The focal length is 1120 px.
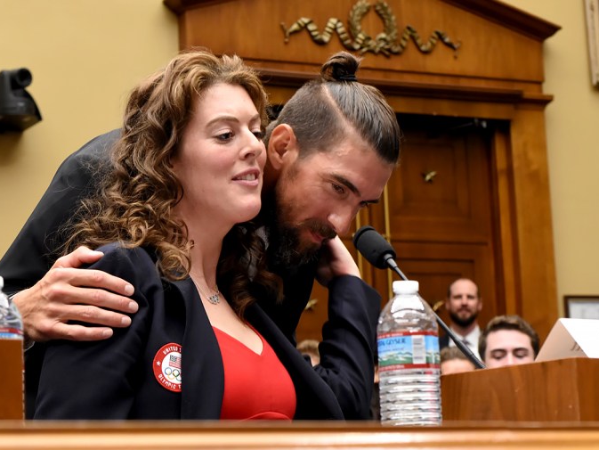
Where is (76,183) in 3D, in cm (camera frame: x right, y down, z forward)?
(-46, -9, 231)

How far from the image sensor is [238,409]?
6.26 ft

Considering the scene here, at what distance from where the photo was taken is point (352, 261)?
8.54 ft

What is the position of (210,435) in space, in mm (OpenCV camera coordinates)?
(-85, 201, 1072)

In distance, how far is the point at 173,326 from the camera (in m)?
1.91

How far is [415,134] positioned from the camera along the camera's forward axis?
6.68 m

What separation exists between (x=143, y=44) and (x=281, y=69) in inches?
29.5

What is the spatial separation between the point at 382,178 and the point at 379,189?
27 millimetres

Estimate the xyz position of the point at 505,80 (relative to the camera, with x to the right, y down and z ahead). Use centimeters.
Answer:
(123, -86, 667)

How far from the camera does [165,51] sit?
6.02m

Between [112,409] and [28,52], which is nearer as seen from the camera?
[112,409]

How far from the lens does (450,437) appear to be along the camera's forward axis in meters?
1.19

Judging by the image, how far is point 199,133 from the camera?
2091 mm

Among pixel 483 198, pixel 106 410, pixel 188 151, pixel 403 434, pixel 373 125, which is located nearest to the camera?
pixel 403 434

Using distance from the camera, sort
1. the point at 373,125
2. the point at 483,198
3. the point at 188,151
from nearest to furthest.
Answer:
the point at 188,151 < the point at 373,125 < the point at 483,198

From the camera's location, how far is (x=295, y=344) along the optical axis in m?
2.38

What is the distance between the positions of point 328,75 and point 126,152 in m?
0.78

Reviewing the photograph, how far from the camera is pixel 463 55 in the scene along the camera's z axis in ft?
21.6

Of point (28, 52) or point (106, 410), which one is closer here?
point (106, 410)

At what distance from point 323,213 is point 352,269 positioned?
150 millimetres

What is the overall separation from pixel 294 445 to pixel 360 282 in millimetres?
1451

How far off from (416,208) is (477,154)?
21.8 inches

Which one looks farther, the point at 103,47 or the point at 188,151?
the point at 103,47
